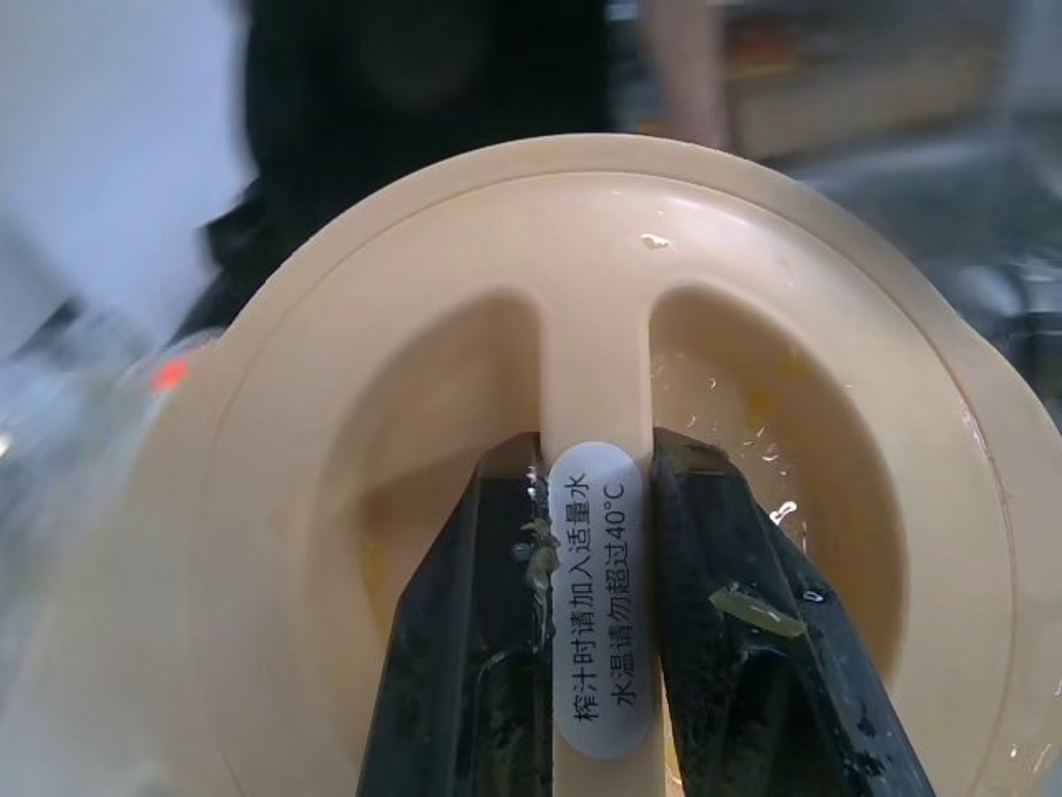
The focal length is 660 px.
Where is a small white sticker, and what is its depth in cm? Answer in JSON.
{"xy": [603, 689], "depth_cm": 7.8}
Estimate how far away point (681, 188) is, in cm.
11.0
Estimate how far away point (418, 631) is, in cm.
6.3
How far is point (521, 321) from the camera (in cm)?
9.9
